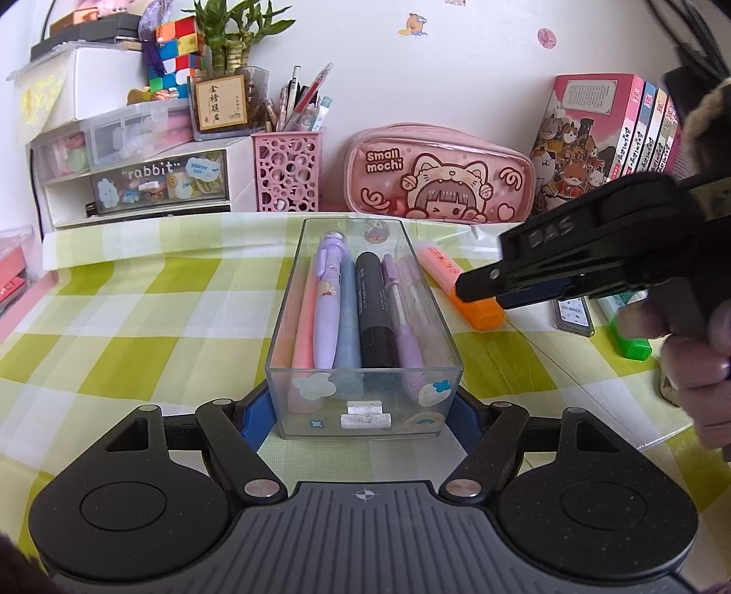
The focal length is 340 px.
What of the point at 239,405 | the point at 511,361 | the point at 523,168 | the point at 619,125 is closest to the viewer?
the point at 239,405

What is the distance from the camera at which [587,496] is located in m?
0.05

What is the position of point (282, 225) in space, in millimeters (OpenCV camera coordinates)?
(-71, -71, 280)

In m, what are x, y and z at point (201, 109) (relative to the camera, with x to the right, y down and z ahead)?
(-0.173, -0.211, 0.286)

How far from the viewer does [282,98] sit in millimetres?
322

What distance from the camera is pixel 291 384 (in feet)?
0.39

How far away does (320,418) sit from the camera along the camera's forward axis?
132 mm

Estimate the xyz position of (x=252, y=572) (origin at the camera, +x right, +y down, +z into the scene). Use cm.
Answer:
(-1.7, 4.0, 3.9)

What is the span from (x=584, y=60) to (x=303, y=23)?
39.1cm

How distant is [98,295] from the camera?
22.6cm

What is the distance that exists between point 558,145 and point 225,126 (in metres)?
0.39

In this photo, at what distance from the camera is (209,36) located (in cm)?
23.4

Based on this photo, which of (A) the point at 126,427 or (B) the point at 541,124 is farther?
(B) the point at 541,124

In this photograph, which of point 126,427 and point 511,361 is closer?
point 126,427

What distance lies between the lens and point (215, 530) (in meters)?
0.05

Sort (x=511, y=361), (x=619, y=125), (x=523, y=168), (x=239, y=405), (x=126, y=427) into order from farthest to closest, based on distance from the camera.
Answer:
(x=523, y=168) → (x=619, y=125) → (x=511, y=361) → (x=239, y=405) → (x=126, y=427)

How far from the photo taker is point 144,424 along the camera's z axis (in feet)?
0.25

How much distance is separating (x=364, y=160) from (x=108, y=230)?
254 millimetres

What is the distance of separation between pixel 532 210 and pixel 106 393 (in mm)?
478

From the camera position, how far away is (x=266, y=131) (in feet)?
1.11

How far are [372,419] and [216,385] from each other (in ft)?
0.28

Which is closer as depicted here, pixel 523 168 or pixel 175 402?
pixel 175 402

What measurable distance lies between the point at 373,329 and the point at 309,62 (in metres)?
0.35
